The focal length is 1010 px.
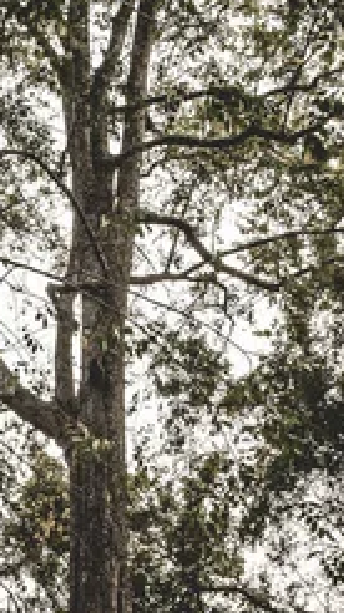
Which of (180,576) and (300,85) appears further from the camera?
(180,576)

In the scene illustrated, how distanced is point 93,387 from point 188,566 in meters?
2.81

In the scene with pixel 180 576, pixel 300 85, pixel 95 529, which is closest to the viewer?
pixel 95 529

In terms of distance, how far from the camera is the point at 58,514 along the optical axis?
29.9ft

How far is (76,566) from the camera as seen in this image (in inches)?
253

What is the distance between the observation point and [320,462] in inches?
357

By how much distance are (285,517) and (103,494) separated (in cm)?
325

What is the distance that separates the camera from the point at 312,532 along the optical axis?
9342 millimetres

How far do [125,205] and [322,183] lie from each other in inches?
59.6

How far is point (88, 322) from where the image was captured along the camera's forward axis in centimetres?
764

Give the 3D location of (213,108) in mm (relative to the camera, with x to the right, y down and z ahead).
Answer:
(203, -1006, 5476)

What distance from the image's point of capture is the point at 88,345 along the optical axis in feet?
23.9

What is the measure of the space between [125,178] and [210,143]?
82 centimetres

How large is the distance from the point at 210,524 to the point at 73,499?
232 cm

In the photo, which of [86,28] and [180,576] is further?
[180,576]

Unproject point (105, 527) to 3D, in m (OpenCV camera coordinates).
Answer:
(-0.43, 1.45, 6.52)

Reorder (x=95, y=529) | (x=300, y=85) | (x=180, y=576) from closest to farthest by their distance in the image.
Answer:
(x=95, y=529), (x=300, y=85), (x=180, y=576)

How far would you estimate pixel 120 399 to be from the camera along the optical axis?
7.32m

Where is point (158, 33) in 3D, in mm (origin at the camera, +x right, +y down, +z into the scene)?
(-136, -2287, 9060)

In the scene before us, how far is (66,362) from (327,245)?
7.80ft

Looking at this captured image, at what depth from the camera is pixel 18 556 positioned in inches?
378

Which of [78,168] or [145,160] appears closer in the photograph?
[78,168]

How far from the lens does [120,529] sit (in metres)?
6.60
